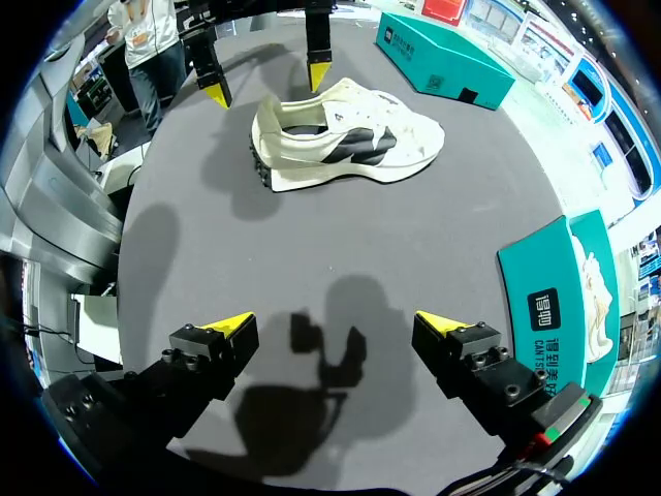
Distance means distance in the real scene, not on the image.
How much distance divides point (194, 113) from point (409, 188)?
463 mm

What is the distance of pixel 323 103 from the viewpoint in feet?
0.784

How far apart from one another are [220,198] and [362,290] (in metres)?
0.229

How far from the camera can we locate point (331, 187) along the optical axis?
0.970 ft

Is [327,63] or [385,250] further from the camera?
[385,250]

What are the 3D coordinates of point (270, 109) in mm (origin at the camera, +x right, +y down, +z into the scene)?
(-70, -139, 199)

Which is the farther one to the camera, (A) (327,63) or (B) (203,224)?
(B) (203,224)

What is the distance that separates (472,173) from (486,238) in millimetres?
128

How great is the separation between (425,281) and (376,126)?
0.201 m

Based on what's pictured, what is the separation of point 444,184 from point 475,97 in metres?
0.363

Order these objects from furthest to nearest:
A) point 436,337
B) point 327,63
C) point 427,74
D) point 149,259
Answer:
point 427,74 → point 149,259 → point 327,63 → point 436,337

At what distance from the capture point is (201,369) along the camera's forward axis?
53mm

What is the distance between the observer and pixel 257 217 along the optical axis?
0.894ft

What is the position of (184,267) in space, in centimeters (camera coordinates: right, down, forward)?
(-20.1, 3.9, 24.0)

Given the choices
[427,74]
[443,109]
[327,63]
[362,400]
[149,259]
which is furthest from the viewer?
[443,109]

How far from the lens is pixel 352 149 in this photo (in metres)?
0.245

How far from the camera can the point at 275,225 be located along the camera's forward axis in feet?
0.888

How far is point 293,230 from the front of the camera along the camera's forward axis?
27.0cm

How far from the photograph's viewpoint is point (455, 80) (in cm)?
36.3

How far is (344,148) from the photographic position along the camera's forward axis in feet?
0.790

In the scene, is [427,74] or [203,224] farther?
[427,74]

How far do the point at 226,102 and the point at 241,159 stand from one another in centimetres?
13.9

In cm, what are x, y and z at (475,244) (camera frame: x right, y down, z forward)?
(21.1, 1.0, 28.1)
